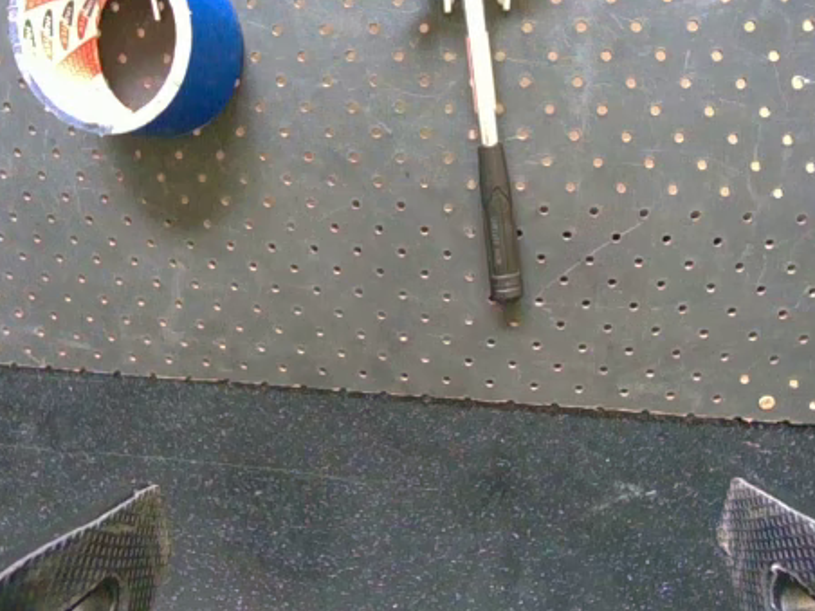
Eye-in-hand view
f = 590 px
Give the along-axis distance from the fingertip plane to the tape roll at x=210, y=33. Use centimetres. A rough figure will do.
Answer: 23 centimetres from the fingertips.
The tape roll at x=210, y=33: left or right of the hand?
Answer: Looks like left.
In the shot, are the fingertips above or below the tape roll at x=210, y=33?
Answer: In the shot, the fingertips are below the tape roll at x=210, y=33.
